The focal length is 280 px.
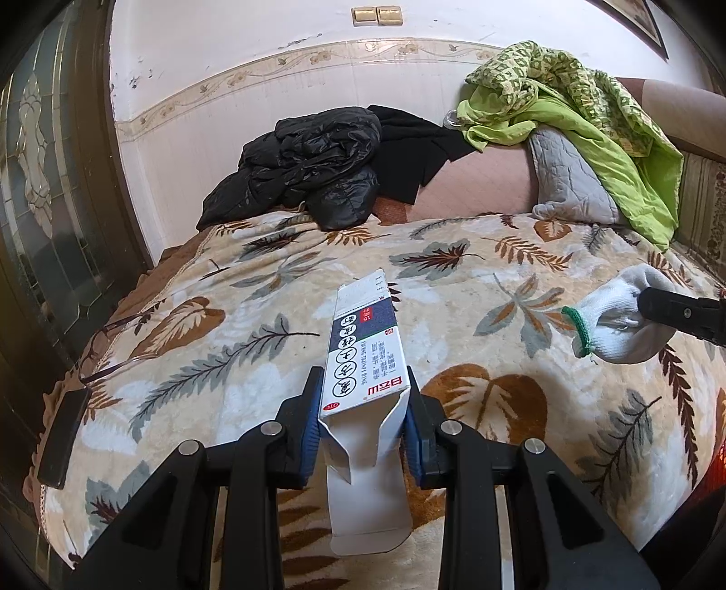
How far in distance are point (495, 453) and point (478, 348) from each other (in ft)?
0.683

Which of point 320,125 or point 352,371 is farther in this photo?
point 320,125

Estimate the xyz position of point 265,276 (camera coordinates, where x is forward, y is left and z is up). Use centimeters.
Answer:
(45.3, 16.3, 4.5)

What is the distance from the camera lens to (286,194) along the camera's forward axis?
2.013 ft

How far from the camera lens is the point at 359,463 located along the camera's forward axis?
0.082 meters

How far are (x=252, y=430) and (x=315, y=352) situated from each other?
0.669 feet

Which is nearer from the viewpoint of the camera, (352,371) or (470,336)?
(352,371)

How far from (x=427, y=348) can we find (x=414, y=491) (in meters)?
0.149

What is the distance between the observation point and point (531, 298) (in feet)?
1.031

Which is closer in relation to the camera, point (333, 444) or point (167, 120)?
point (333, 444)

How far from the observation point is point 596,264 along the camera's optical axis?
34.2 cm

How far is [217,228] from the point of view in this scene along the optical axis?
2.073ft

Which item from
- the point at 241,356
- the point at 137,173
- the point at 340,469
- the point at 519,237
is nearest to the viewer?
the point at 340,469

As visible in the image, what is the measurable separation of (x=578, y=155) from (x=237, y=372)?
89.0 centimetres

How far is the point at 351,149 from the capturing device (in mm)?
587

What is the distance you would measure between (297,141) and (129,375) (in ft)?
2.022

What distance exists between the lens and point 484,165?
2.073ft

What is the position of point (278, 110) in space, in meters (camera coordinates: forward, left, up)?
(0.743, 0.279, 0.643)

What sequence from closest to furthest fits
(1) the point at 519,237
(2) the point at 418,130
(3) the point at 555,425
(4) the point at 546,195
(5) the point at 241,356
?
(3) the point at 555,425, (5) the point at 241,356, (1) the point at 519,237, (4) the point at 546,195, (2) the point at 418,130

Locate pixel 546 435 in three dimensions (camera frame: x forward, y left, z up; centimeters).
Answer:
(16.0, -14.0, -10.1)

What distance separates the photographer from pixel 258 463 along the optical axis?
6.1cm

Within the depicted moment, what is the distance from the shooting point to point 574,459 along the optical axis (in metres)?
0.134

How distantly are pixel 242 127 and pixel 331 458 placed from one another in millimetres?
1019
